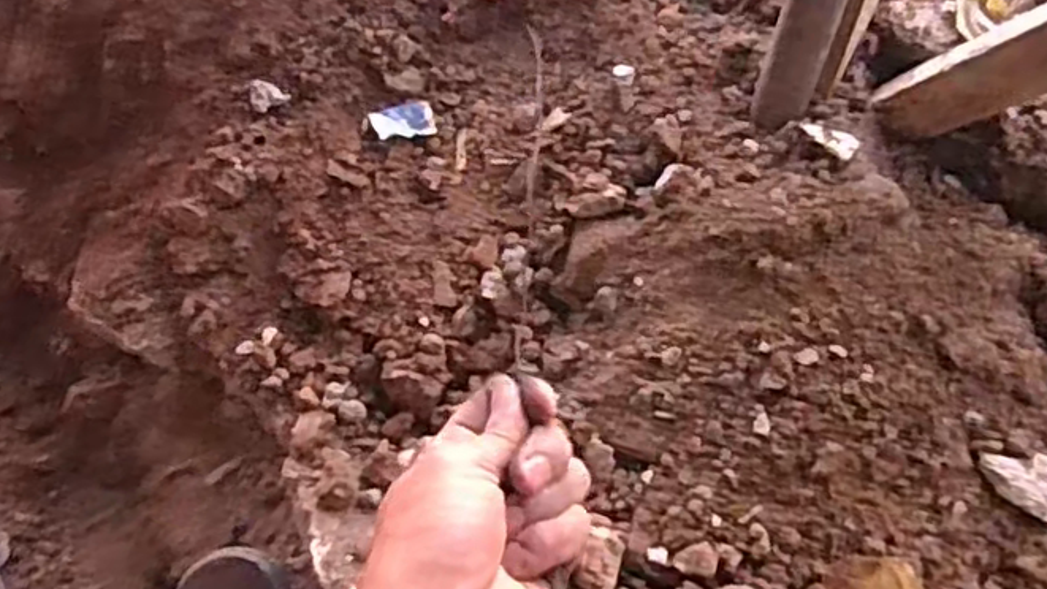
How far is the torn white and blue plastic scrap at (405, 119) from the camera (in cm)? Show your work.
Endpoints: (365, 126), (435, 119)
Real size ≈ 6.6 cm
Size in the image = sqrt((435 - 365)^2 + (126 - 119)^2) = 70 px
Focal length ≈ 940 px
Distance from the camera = focal length * real size / size in the image = 940 * 6.6 / 70 = 88.6 cm
